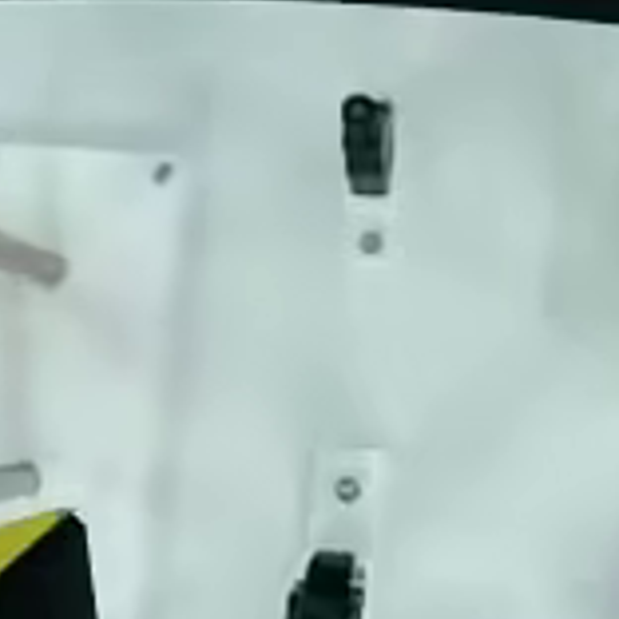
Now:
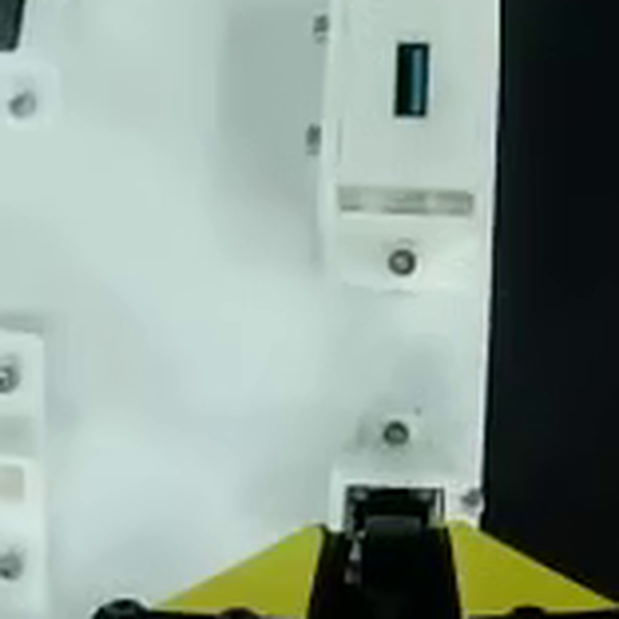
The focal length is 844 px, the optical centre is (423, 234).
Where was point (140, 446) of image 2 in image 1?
[473, 548]
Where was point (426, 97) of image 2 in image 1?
out of view
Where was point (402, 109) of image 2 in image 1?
out of view
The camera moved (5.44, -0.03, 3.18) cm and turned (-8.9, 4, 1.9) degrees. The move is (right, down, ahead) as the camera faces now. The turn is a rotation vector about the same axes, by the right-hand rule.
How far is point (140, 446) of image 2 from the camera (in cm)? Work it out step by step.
Same point in image 1: (473, 548)
Lens distortion: too large to triangulate
Depth by eye ≈ 15.2 cm
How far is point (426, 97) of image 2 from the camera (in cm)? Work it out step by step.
Same point in image 1: out of view, so can't triangulate
Depth by eye ≈ 13.7 cm
